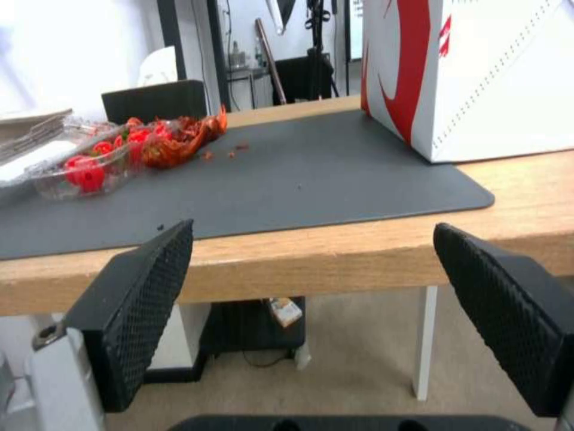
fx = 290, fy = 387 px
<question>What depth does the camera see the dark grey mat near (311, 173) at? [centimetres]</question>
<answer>Depth: 26.3 cm.</answer>
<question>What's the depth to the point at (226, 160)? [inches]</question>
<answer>About 14.0 in.</answer>
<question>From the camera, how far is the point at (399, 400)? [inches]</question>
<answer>It's about 39.6 in away.</answer>
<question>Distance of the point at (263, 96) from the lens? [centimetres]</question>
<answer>Looks like 229.9 cm.</answer>
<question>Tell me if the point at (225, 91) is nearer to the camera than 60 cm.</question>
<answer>Nope</answer>
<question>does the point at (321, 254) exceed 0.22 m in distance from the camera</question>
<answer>Nope</answer>
